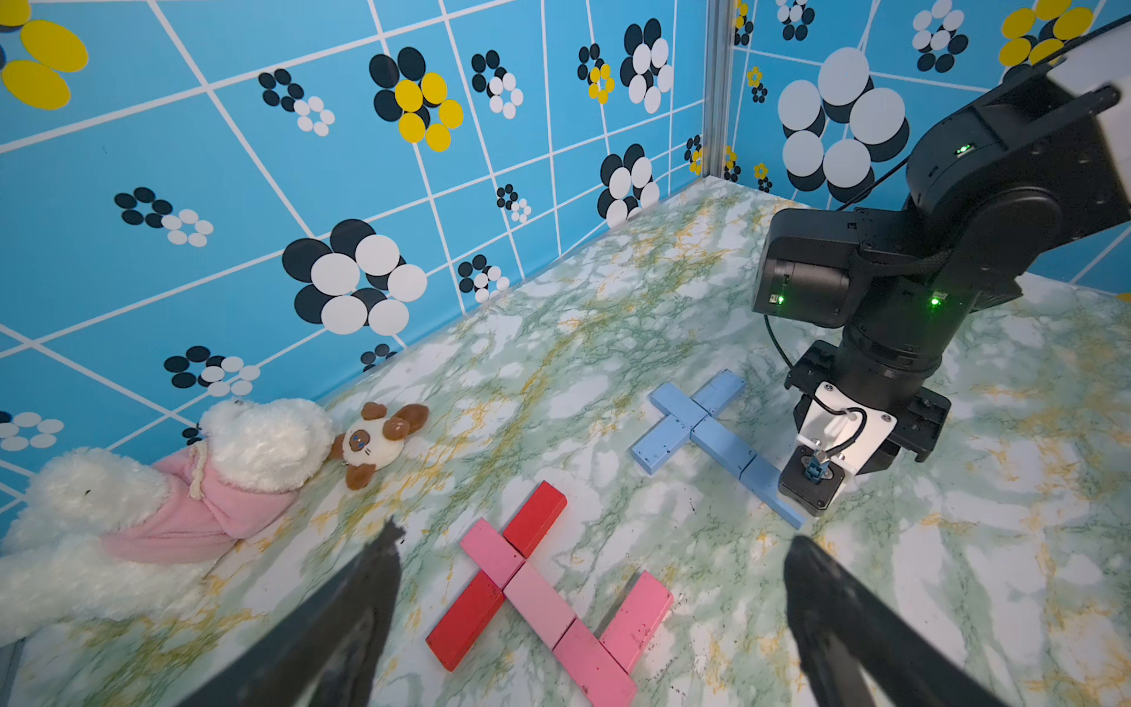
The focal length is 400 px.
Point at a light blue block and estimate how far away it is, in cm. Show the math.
Location: (669, 399)
Edges: (656, 389), (698, 423)
Apparent size = sqrt((698 - 656)^2 + (423 - 389)^2) = 54 px
True size: about 5.8 cm
Distance = focal length * true size / apparent size = 400 * 5.8 / 54 = 43.0 cm
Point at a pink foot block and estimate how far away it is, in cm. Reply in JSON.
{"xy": [634, 624], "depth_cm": 31.0}
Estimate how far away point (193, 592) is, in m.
0.38
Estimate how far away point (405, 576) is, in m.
0.37
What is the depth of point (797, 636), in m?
0.09
